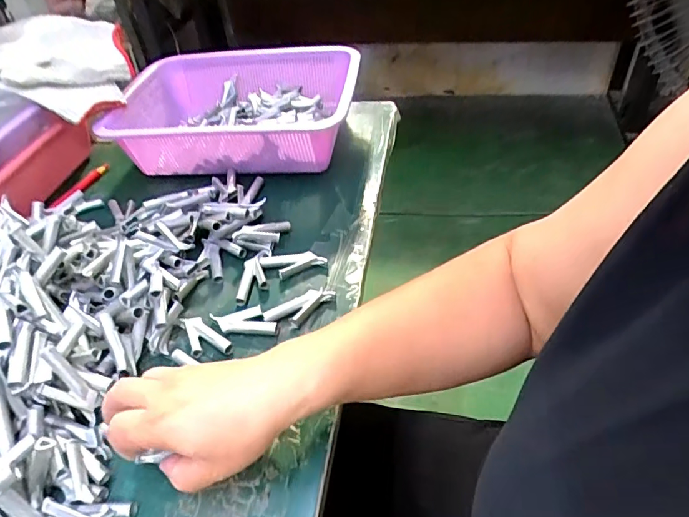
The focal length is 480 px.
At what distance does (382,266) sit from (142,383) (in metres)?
1.115

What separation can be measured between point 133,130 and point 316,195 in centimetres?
21.4

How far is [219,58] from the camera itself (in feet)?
2.206

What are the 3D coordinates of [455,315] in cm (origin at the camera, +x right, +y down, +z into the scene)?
(7.6, 3.9, 33.0)

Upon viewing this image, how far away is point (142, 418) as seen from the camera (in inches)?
11.49

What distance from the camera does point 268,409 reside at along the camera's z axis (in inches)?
11.40

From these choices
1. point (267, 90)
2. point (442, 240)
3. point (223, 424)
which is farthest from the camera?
point (442, 240)

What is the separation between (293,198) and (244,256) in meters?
0.124

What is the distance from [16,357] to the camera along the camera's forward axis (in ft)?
1.097

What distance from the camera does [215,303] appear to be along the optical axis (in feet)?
1.466

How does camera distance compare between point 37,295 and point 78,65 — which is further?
point 78,65

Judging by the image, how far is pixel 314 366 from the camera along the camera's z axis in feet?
0.994

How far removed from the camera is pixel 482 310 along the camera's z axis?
32.7 centimetres

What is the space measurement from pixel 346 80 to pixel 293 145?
0.579 feet

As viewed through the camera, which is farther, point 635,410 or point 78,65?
point 78,65

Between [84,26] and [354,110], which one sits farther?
[354,110]

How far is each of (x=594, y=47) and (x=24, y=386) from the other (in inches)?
85.10

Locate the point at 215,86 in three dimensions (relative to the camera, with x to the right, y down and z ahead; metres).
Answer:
(-0.179, -0.239, 0.669)

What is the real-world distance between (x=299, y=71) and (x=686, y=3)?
1.601 ft

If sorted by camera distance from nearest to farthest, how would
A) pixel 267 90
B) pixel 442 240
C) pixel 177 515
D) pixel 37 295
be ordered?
1. pixel 177 515
2. pixel 37 295
3. pixel 267 90
4. pixel 442 240

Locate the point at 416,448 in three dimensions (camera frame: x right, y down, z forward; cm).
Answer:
(7.8, 20.6, 52.4)

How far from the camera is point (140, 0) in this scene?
1.382 m

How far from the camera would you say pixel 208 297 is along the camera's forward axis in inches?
17.80
